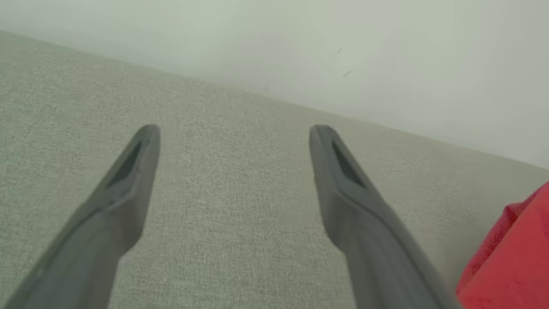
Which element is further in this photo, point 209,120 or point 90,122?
point 209,120

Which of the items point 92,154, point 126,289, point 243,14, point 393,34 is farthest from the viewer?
point 393,34

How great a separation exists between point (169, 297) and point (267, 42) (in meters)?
0.425

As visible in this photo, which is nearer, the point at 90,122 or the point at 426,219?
the point at 90,122

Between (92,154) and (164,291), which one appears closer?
(164,291)

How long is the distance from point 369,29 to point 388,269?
565 millimetres

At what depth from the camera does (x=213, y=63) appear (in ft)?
1.862

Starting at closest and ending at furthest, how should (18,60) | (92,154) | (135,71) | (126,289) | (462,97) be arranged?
1. (126,289)
2. (92,154)
3. (18,60)
4. (135,71)
5. (462,97)

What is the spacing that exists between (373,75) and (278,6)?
209mm

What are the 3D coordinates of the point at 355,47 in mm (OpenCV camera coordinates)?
(126, -168, 597)

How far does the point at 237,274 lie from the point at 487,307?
0.533 ft

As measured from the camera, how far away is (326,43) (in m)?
0.582

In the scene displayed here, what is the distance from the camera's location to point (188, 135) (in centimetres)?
32.7

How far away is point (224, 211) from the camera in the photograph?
0.279 m

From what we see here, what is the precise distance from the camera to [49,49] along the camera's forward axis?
362 mm

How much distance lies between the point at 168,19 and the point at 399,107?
0.426m

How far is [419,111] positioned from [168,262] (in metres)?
0.589

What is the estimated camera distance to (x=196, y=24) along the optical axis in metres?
0.520

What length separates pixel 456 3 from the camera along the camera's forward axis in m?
0.575

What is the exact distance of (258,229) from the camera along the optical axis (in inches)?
11.00

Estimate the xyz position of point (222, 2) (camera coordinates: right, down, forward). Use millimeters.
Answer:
(-73, -213, 506)

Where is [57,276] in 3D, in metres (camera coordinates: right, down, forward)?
(-0.037, 0.021, 0.064)

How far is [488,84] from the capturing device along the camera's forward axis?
69.0 cm
